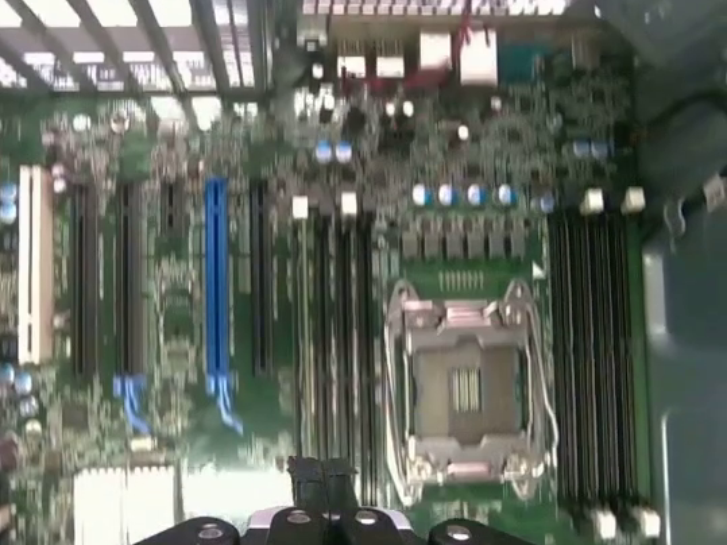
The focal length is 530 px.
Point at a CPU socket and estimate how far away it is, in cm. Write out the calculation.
Pixel: (466, 397)
Edge pixels: (464, 301), (472, 481)
Size in pixels = sqrt((472 - 464)^2 + (481 - 301)^2) = 180 px
True size ≈ 8.5 cm
Distance = focal length * true size / size in pixels = 530 * 8.5 / 180 = 25.0 cm
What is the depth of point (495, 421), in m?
0.249
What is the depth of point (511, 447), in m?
0.248
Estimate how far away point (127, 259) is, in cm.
24.8
